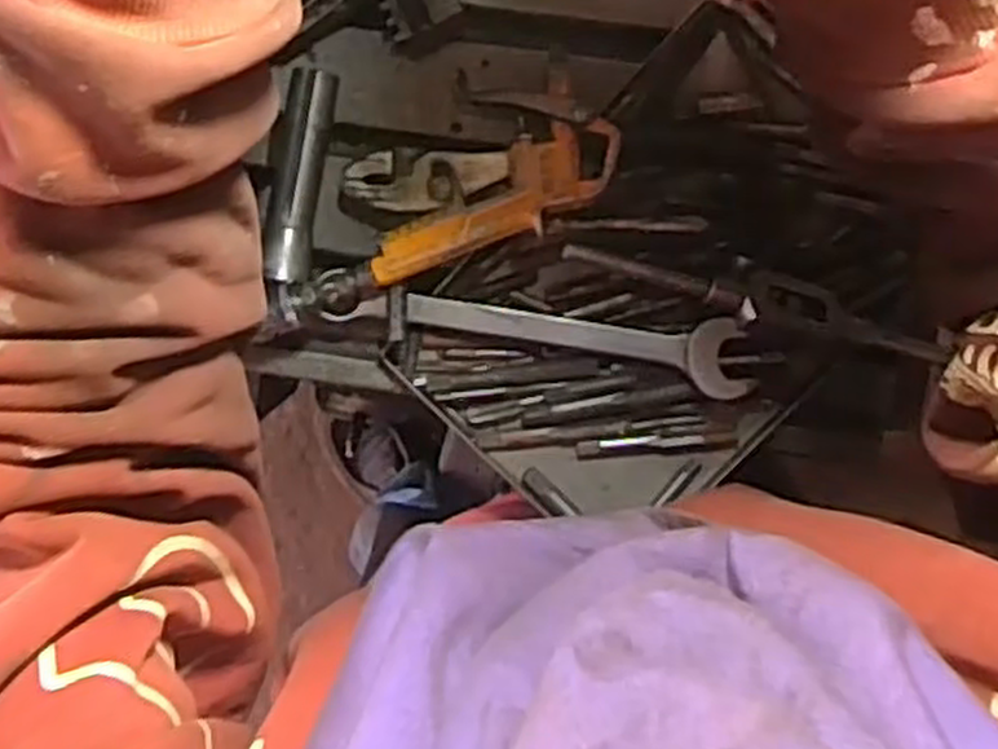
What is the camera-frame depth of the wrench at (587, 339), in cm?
49.9
